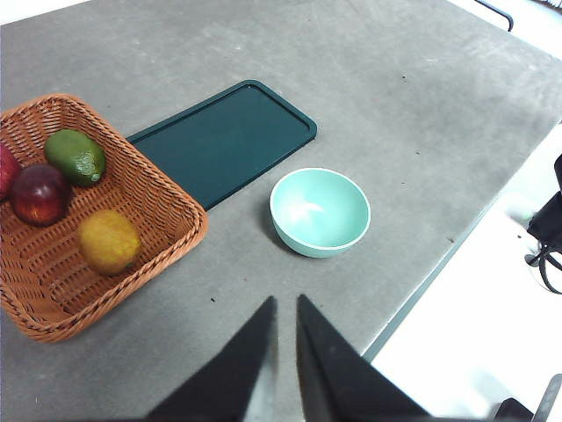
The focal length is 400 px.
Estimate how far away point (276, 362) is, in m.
0.108
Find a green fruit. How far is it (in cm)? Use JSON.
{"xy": [76, 156], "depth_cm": 45.3}
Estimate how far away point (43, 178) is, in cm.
42.2
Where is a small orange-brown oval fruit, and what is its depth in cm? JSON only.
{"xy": [109, 241], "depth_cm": 40.2}
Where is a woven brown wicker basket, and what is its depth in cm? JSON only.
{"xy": [168, 198], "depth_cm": 44.4}
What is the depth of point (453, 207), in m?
0.566
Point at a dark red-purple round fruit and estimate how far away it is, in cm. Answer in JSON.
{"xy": [40, 194], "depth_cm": 41.7}
